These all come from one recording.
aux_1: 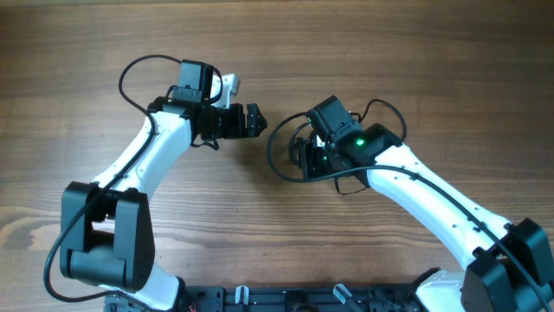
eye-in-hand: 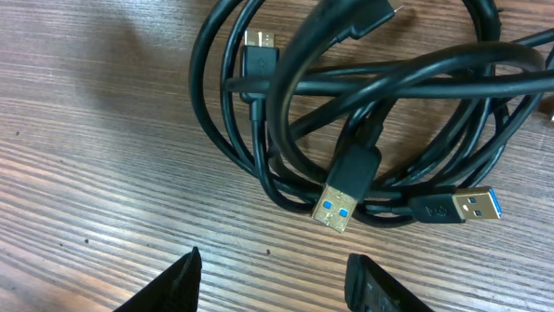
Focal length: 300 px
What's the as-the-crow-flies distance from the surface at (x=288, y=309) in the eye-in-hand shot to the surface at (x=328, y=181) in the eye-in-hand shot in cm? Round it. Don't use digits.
Fourteen centimetres

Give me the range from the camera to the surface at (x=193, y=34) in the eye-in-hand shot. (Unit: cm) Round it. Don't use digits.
Nineteen centimetres

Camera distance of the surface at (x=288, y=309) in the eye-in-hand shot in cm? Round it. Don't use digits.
Twenty-one centimetres

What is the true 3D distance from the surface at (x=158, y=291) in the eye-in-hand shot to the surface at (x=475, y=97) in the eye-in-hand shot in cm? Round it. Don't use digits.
Nine centimetres

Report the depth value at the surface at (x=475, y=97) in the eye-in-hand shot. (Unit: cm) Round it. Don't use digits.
Eight centimetres

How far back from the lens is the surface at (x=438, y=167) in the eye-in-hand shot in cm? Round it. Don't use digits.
Seventeen centimetres

